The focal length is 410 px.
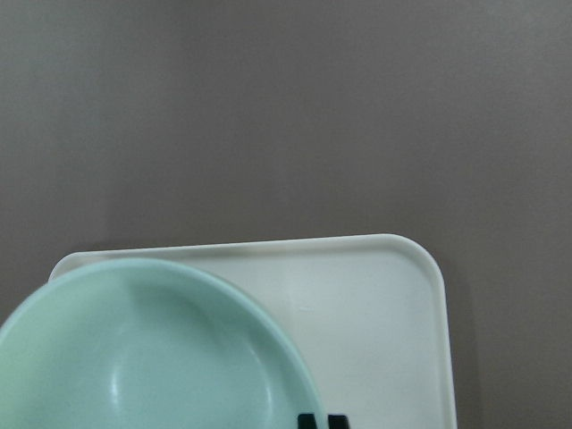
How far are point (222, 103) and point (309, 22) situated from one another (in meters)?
0.087

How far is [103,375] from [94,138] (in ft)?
0.726

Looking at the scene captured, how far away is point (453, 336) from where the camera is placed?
0.257 m

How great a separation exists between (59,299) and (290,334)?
150mm

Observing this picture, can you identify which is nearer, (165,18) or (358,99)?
(358,99)

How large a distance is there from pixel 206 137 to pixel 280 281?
12.4 centimetres

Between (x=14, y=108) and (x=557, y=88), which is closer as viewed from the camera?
(x=557, y=88)

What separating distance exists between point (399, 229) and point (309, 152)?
0.082 m

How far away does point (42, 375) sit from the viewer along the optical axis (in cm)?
19.1

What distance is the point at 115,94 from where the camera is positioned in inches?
13.61

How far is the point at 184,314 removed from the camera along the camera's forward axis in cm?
20.2

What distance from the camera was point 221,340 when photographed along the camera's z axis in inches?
7.95

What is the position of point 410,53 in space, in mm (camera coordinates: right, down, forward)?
(82, -107, 276)

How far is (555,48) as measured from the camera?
250 millimetres

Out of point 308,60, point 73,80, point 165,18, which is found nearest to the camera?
point 308,60

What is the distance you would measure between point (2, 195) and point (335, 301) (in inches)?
12.59

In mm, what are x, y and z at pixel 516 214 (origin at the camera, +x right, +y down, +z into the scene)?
(139, 1, 251)

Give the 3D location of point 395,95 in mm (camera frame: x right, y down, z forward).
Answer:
(73, -79, 277)

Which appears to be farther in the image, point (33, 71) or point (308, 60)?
point (33, 71)

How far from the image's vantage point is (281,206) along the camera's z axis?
0.296 m

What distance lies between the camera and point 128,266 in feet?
0.632

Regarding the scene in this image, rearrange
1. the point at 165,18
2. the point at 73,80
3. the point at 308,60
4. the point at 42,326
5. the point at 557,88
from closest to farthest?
the point at 42,326 < the point at 557,88 < the point at 308,60 < the point at 165,18 < the point at 73,80

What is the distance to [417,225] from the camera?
26.8cm
